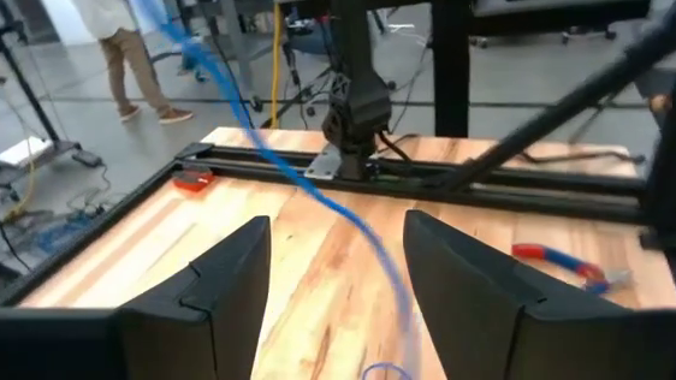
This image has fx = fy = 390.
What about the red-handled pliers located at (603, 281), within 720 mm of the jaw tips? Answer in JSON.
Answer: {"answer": true}
